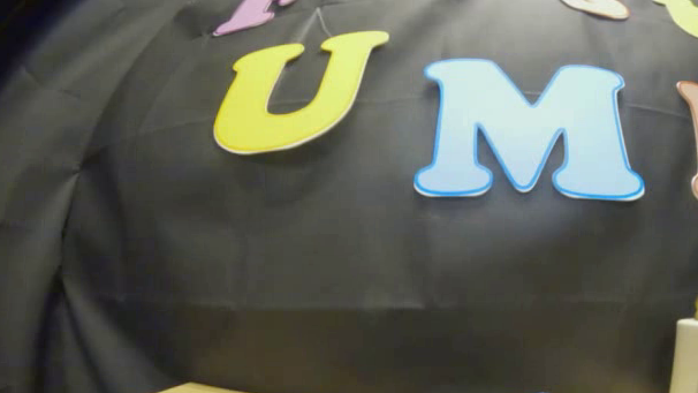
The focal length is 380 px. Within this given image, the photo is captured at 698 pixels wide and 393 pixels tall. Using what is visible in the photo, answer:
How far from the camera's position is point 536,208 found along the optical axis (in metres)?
0.553

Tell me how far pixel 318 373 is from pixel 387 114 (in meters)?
0.532

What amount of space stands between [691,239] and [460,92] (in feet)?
1.769

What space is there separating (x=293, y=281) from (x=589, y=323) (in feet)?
1.645

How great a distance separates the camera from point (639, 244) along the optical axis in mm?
479

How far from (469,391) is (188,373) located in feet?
1.886

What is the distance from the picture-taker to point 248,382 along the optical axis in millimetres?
607

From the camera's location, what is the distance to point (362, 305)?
57.7 cm

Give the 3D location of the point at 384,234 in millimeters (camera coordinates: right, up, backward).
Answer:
(58, -71, -605)

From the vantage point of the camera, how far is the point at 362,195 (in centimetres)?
63.9

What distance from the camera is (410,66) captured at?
2.398ft

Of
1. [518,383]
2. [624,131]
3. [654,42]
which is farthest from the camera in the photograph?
[654,42]

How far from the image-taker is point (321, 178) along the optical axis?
0.668m

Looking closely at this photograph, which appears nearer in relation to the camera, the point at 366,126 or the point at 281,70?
the point at 366,126

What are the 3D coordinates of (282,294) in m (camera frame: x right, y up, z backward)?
(-0.120, -0.178, -0.618)

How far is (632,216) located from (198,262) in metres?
0.799

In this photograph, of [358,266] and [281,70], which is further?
[281,70]

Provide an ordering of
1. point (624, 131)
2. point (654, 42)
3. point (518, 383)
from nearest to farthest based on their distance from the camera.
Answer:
1. point (518, 383)
2. point (624, 131)
3. point (654, 42)

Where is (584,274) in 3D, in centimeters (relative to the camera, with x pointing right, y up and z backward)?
(37.0, -13.1, -49.2)

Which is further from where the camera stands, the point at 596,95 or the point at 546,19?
the point at 546,19

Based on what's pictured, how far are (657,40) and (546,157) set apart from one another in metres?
0.560

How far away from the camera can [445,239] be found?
0.576 metres

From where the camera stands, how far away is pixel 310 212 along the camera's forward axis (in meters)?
0.650
